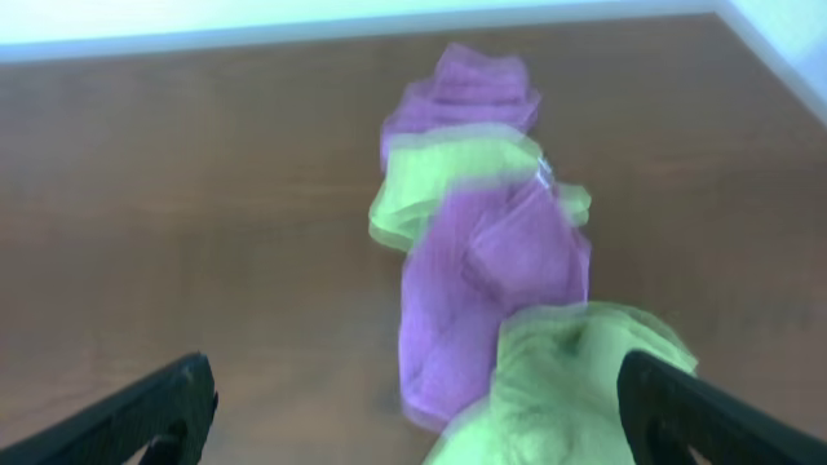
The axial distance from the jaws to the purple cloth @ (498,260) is 9.0 inches.
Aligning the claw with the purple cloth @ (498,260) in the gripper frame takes 2.8 inches right and 3.6 inches down.
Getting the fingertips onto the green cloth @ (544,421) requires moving 3.7 inches right, 6.9 inches down and 5.6 inches forward.
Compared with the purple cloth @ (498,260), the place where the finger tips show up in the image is lower.
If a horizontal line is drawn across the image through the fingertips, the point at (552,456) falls below it.
